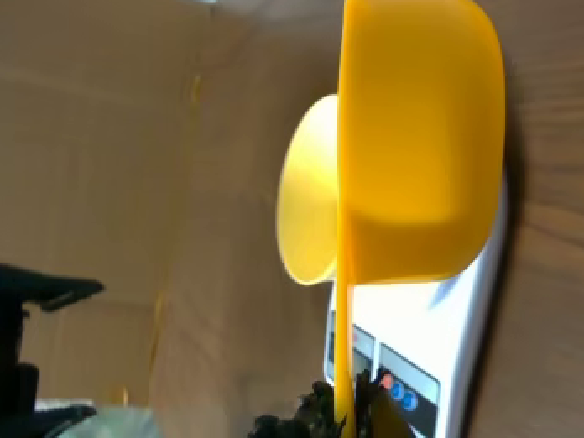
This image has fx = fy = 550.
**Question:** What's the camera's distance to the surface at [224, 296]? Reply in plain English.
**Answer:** Estimated at 29.5 in.

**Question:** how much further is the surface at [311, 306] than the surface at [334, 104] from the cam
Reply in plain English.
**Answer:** Something like 6.7 in.

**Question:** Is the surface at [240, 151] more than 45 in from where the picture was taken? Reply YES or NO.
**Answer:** NO

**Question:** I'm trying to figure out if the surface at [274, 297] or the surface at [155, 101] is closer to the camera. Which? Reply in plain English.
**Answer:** Should be the surface at [274, 297].

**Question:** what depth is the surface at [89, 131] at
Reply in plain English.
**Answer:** Its depth is about 39.9 in.

